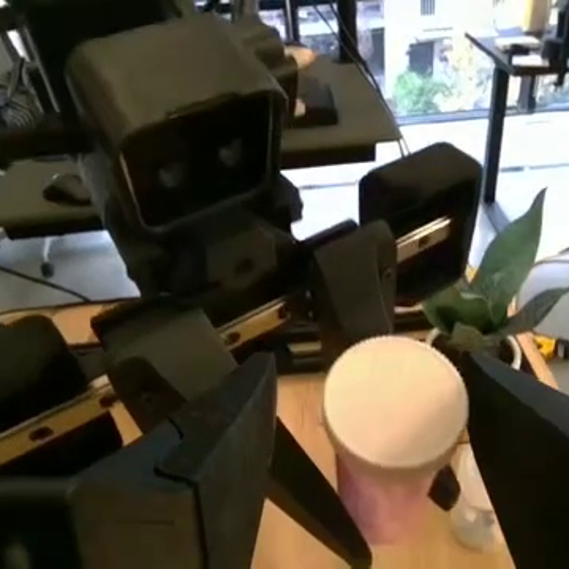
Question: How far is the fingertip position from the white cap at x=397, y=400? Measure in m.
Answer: About 0.013 meters.

